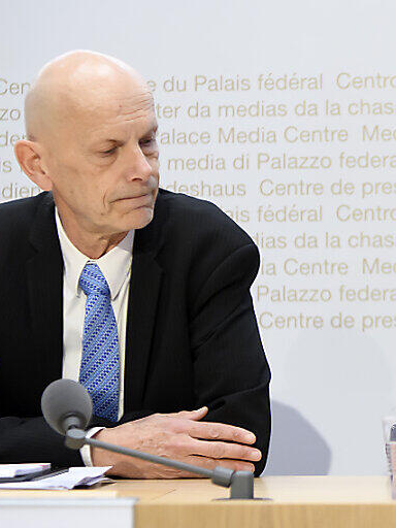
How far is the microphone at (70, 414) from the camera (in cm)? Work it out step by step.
Opposite edges: (72, 379), (72, 448)
True size across the line of sight ≈ 8.4 cm
Size in pixels = 448 − 379 = 69 px
Focal length ≈ 2690 px
Depth = focal length × true size / size in pixels = 2690 × 8.4 / 69 = 327.5 cm
